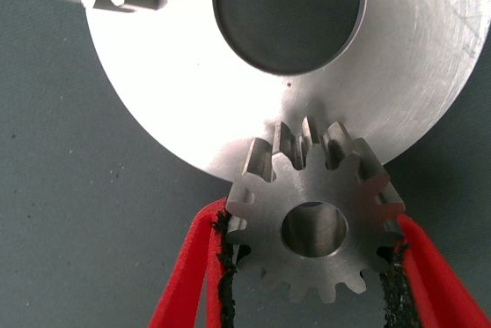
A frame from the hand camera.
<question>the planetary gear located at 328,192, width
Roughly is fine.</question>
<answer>about 4 centimetres</answer>
